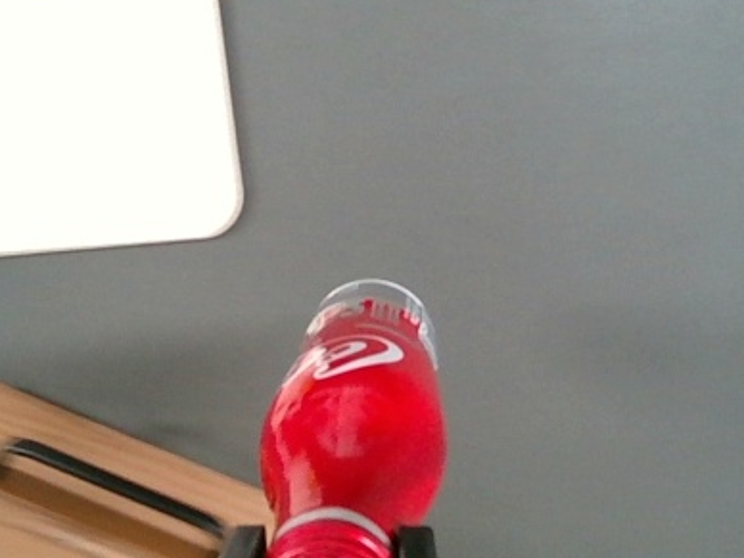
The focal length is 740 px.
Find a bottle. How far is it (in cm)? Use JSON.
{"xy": [351, 438], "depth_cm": 17.4}
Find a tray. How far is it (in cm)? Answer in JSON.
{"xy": [45, 116], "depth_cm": 54.8}
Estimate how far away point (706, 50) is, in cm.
53.0
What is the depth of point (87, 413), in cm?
60.6
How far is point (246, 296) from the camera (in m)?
0.581
